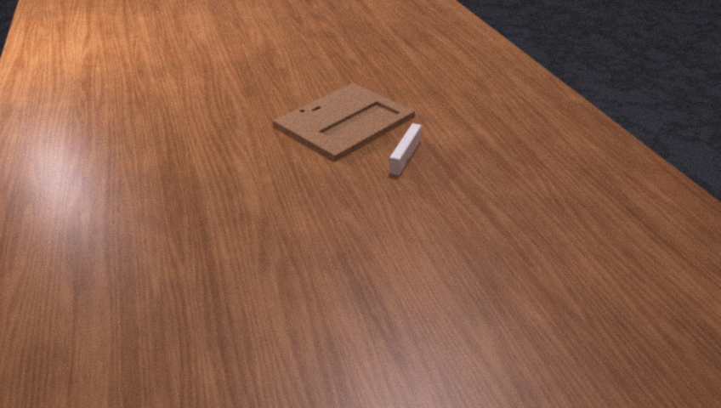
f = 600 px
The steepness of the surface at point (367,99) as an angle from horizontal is 0 deg.
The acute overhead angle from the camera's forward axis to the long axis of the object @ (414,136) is 23 deg.
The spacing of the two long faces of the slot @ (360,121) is 4.1 centimeters.
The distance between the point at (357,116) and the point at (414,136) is 10.2 centimeters.
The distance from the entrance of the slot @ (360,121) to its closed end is 0.5 centimeters.
